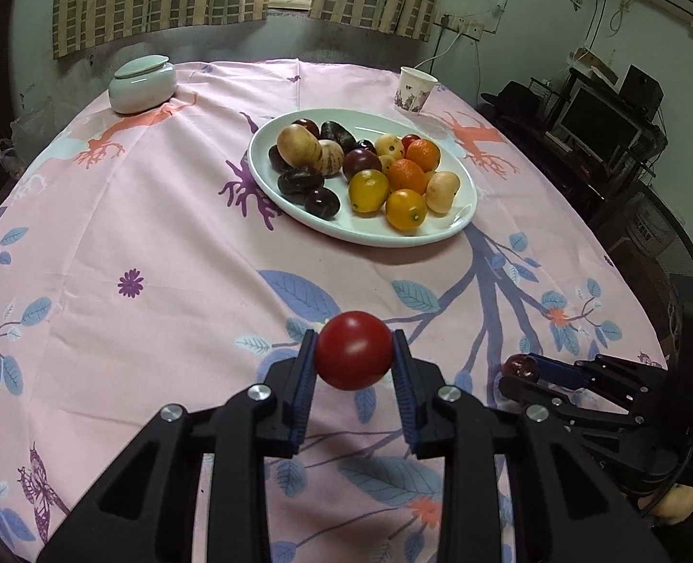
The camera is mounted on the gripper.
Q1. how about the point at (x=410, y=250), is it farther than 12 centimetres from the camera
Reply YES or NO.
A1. YES.

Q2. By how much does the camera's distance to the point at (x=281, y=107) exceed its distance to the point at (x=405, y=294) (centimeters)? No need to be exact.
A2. 17 centimetres.

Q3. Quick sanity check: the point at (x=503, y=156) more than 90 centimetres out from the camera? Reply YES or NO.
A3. NO.

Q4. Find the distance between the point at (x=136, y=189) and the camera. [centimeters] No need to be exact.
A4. 25 centimetres.

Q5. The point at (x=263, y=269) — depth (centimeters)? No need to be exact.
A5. 23 centimetres.

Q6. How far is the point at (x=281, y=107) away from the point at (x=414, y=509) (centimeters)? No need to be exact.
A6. 53 centimetres.

